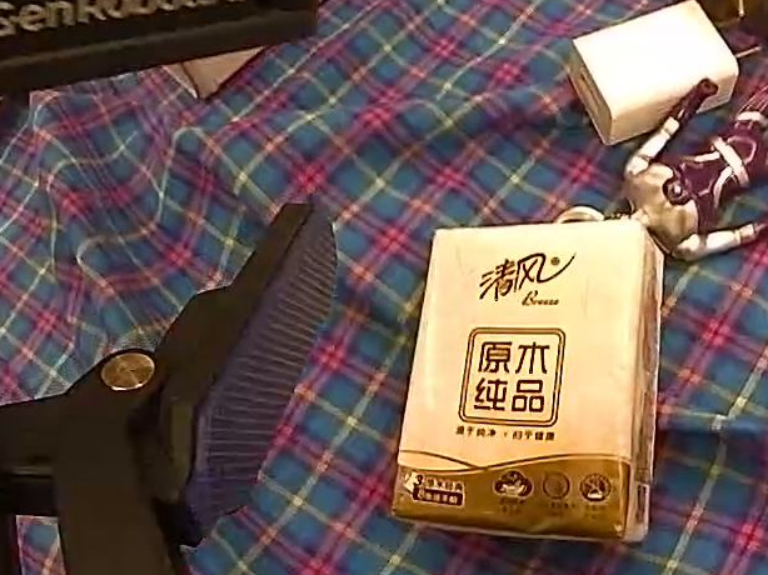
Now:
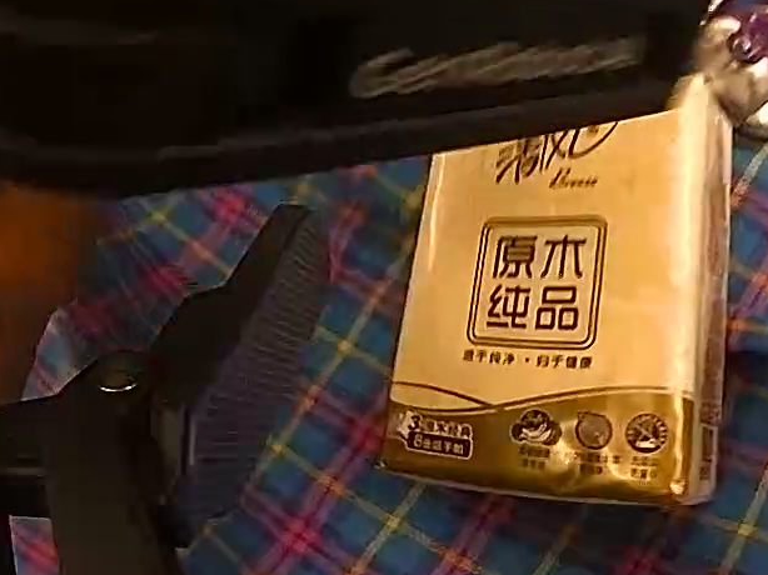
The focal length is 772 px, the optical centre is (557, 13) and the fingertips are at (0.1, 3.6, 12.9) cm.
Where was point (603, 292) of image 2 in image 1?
[562, 384]
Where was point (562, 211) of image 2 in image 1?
[531, 324]
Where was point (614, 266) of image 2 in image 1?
[571, 365]
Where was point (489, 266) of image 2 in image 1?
[475, 364]
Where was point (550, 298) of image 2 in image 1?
[523, 388]
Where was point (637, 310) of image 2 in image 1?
[588, 397]
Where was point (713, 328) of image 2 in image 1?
[646, 412]
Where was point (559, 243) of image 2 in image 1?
[529, 347]
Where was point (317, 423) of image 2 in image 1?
[330, 482]
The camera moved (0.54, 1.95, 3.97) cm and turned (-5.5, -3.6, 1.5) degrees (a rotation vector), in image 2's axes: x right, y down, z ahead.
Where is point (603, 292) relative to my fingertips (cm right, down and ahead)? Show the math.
Same point in image 1: (562, 384)
Lens distortion: significant, but it mostly cancels in the depth
Without the rotation = (562, 384) rotated by (5.5, 3.6, -1.5) degrees = (618, 297)
Disparity in x = 618 - 603 = 15 px
Pixels from centre = 618 - 557 = 61 px
Depth = (focal length * move right - pixels from centre * move ahead) / disparity = (772 * 0.54 - 61 * 3.97) / 15 = (416.88 - 242.17) / 15 = 174.71 / 15 = 11.6 cm
Right of the camera ≈ 0.7 cm
Down from the camera ≈ 4.4 cm
Offset = (right, down, depth) - fingertips = (0.7, 4.4, 11.6) - (0.1, 3.6, 12.9) = (0.6, 0.8, -1.3) cm
Between the fingers? yes
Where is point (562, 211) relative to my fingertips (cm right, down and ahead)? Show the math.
Same point in image 1: (531, 324)
Lens distortion: too large to triangulate
Depth by eye ≈ 12.6 cm
Right of the camera = (x - centre x) * depth / focal length = (562 - 557) * 12.6 / 772 = 0.1 cm
Down from the camera = (y - centre y) * depth / focal length = (211 - 13) * 12.6 / 772 = 3.2 cm
Offset = (right, down, depth) - fingertips = (0.1, 3.2, 12.6) - (0.1, 3.6, 12.9) = (0.0, -0.4, -0.3) cm
Between the fingers? yes
